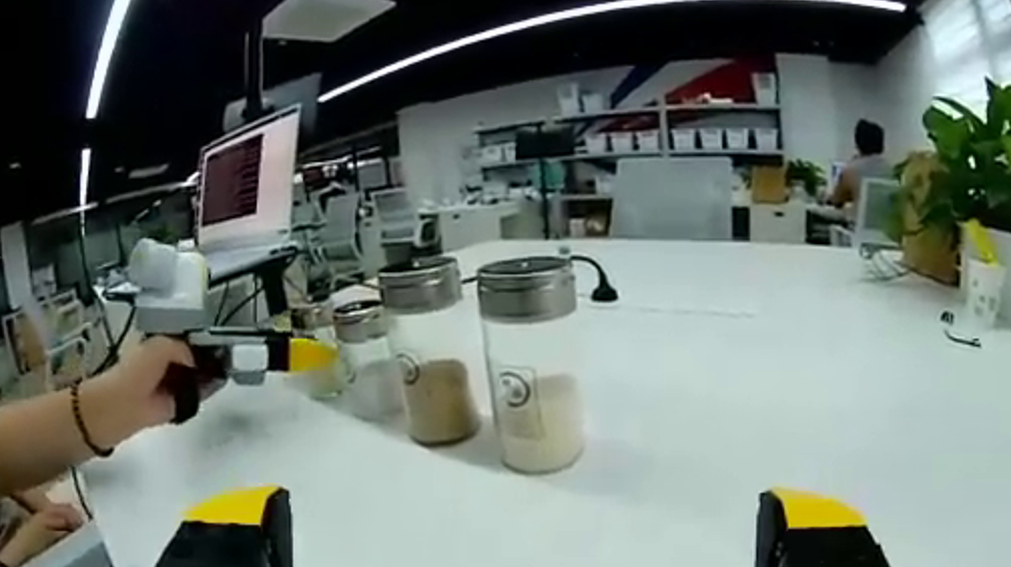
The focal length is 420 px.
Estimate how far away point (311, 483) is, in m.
0.235
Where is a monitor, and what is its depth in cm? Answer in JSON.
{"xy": [247, 167], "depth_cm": 63.4}
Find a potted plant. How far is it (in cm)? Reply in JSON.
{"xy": [805, 175], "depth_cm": 247.2}
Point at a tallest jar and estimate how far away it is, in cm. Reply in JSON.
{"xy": [418, 291], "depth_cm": 24.9}
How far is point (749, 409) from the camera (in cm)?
28.0
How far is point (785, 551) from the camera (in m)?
0.067
